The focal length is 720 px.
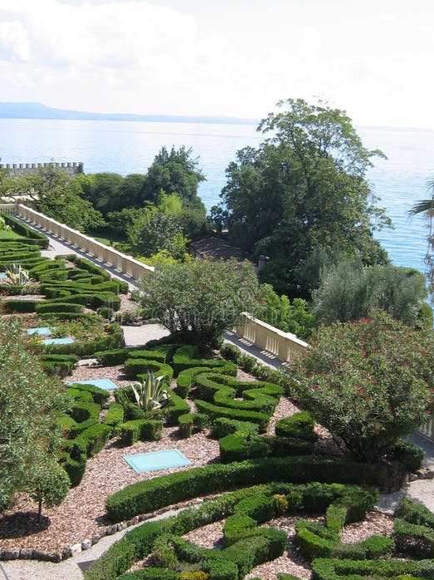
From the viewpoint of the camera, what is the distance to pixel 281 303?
28166mm

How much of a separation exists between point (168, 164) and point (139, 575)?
201 feet

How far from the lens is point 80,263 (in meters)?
29.6

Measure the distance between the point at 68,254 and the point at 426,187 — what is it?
18685 millimetres

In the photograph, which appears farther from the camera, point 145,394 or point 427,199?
point 427,199

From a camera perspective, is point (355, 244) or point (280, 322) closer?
point (280, 322)

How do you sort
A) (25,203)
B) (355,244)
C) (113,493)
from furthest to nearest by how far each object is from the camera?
(25,203) → (355,244) → (113,493)

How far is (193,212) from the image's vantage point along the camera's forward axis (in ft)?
197

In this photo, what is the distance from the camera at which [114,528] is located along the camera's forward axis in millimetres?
10753

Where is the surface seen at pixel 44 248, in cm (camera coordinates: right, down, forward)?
(-802, -195, 3354)

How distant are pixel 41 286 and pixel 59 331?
4936 millimetres

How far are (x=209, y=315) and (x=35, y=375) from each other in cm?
941

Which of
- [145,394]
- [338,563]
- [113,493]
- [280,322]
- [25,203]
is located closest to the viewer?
[338,563]

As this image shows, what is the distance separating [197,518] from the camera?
1097 centimetres

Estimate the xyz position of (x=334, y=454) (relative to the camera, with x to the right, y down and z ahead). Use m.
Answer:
(2.25, 3.13, 13.82)

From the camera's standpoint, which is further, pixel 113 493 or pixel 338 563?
pixel 113 493

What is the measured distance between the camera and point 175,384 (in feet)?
56.3

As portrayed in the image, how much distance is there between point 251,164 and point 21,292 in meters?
32.4

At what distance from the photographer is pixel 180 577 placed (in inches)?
365

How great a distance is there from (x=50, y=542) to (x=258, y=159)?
144ft

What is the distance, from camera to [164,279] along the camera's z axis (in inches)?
755

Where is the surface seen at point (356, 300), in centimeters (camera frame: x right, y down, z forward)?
(460, 35, 2404)

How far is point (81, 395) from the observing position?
14867 millimetres
